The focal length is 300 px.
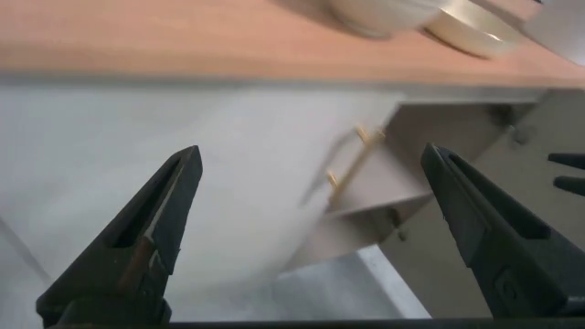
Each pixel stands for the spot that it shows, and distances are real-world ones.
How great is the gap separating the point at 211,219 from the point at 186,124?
7.12 inches

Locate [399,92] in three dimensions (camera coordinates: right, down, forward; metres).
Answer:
(0.115, -0.081, 0.319)

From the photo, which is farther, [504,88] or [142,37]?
[504,88]

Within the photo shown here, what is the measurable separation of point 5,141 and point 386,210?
874mm

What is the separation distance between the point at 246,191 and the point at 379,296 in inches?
31.73

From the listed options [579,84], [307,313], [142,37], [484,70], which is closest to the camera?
[142,37]

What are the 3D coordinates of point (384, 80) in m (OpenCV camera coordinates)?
(0.081, -0.077, 0.263)

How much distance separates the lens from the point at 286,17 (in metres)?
0.24

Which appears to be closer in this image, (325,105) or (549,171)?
(325,105)

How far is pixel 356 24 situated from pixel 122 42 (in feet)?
0.67

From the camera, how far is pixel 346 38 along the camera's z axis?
10.12 inches

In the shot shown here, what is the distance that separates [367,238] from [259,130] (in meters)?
0.77

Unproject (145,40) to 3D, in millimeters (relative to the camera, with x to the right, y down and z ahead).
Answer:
(-79, -68, 157)

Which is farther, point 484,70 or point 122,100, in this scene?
point 484,70

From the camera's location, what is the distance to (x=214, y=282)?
0.59 m

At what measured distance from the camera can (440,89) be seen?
34.1 cm

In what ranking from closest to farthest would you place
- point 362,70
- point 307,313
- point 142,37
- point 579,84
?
1. point 142,37
2. point 362,70
3. point 579,84
4. point 307,313

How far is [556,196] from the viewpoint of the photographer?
0.54m

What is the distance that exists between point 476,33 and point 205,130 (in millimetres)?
314

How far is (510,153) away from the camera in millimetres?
590

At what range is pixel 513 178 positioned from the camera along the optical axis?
0.59 meters

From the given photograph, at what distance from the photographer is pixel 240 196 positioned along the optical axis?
361mm

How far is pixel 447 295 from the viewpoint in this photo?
77.0cm
